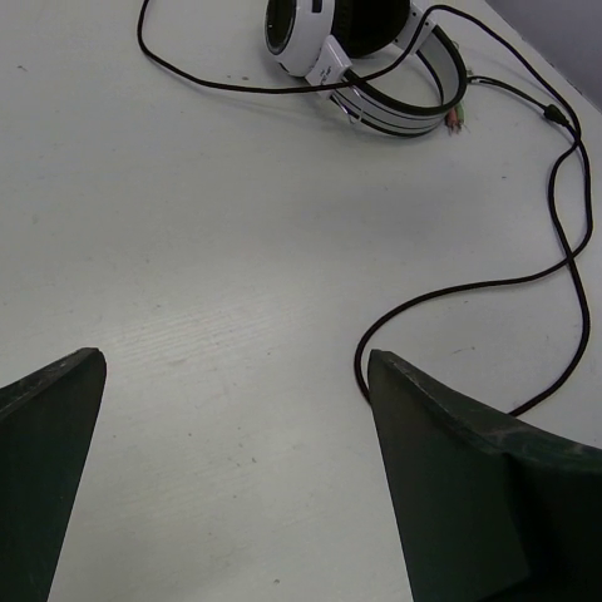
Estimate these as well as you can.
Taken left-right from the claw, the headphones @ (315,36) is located 2 in right.
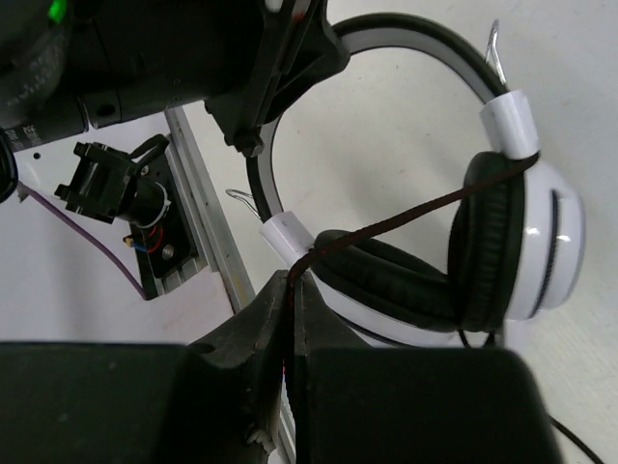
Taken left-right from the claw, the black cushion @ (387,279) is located 2 in right.
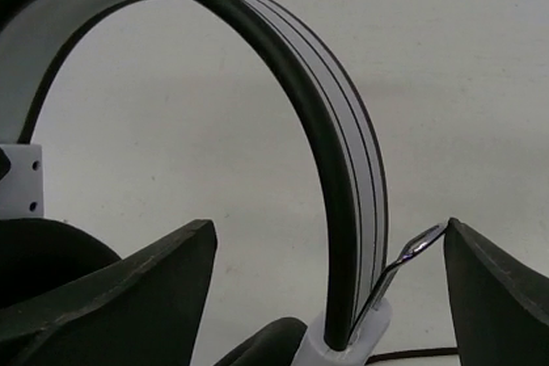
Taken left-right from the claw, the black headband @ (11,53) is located 4 in left.
